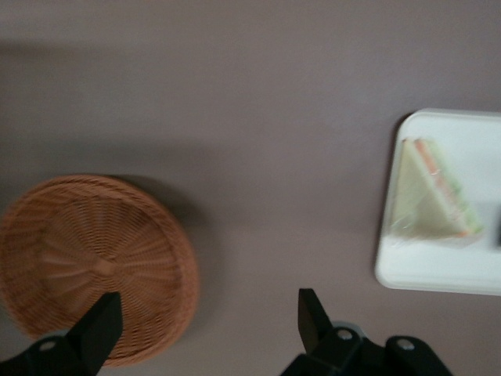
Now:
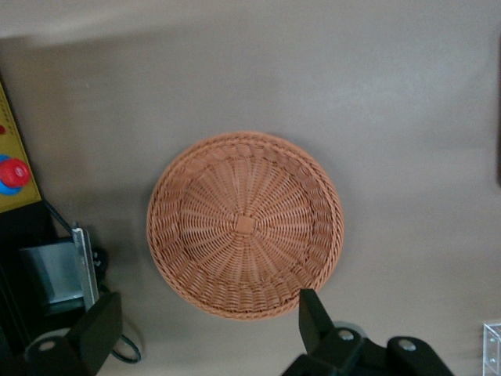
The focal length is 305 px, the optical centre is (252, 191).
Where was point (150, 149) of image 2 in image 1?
[14, 169]
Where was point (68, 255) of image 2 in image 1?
out of view
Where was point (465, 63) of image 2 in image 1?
[354, 147]
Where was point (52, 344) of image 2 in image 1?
on the gripper
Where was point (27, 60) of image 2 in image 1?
out of view
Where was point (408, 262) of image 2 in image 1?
[272, 331]
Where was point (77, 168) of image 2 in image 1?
out of view
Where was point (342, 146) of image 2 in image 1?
[219, 205]
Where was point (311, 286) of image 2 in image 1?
[157, 344]
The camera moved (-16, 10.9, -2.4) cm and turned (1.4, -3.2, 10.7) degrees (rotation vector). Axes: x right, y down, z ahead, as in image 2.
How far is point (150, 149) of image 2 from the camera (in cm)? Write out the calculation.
Match in image 1: (14, 169)
Lens distortion: small
Corrected for the turn = (14, 169) rotated by (-1.4, 3.2, -10.7) degrees = (41, 218)
Disparity in x = 41 - 150 = -109 px
Pixels from centre = 41 - 252 = -211 px
Depth = (focal length · move right - pixels from centre · move ahead) / disparity = (305 · (-16) - (-211) · (-2.4)) / (-109) = (-4880 - 506.4) / (-109) = -5386.4 / (-109) = 49.4 cm
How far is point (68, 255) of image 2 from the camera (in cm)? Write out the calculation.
Match in image 1: out of view, so can't triangulate
Depth by eye ≈ 46.7 cm
